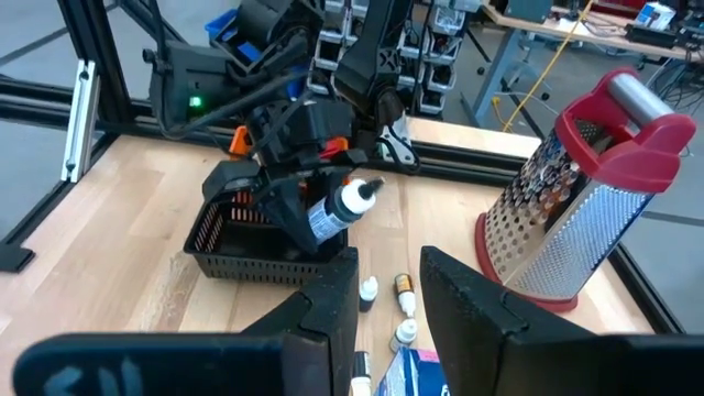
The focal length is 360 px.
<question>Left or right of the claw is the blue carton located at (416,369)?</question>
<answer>right</answer>
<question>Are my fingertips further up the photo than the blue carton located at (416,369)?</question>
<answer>yes</answer>
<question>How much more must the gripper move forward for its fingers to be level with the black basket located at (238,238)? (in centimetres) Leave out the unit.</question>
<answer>28.2</answer>
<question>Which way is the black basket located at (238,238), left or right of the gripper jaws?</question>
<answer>left</answer>
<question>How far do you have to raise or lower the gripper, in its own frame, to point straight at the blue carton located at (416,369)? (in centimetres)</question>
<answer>11.8 down</answer>
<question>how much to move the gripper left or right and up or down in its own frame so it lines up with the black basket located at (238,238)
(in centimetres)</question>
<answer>14.8 to the left, then 13.4 down</answer>
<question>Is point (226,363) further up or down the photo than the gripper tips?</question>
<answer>down</answer>
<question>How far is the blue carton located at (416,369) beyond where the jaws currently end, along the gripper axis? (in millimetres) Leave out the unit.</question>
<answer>72</answer>
